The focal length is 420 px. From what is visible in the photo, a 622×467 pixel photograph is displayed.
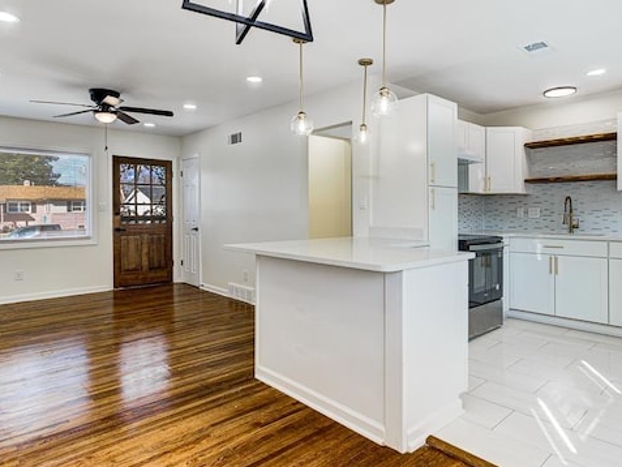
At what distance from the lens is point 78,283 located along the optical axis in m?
6.28

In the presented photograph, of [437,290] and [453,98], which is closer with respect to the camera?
[437,290]

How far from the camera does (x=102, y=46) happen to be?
322 cm

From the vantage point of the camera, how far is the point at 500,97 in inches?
172

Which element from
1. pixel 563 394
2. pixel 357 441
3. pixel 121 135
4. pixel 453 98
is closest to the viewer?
pixel 357 441

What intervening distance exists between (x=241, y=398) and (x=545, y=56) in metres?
3.42

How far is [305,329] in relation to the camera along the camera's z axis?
264 centimetres

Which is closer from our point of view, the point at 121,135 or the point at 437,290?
the point at 437,290

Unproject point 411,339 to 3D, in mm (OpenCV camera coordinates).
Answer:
(510, 533, 2102)

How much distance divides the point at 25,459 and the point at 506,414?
2.51 metres

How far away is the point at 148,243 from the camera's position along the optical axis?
6.92 meters

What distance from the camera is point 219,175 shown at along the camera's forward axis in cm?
605

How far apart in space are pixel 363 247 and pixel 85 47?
2591 mm

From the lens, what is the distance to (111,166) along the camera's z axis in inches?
255

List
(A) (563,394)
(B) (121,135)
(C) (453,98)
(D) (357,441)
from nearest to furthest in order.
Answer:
1. (D) (357,441)
2. (A) (563,394)
3. (C) (453,98)
4. (B) (121,135)

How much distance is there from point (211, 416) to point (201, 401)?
9.3 inches

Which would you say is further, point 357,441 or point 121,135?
point 121,135

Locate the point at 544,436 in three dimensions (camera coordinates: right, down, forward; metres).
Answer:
(1.22, 1.05, 2.14)

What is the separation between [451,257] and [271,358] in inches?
55.9

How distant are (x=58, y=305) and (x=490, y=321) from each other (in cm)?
515

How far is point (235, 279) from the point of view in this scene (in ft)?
19.1

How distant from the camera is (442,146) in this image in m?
3.58

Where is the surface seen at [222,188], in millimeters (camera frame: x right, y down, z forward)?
(-1237, -643, 5992)
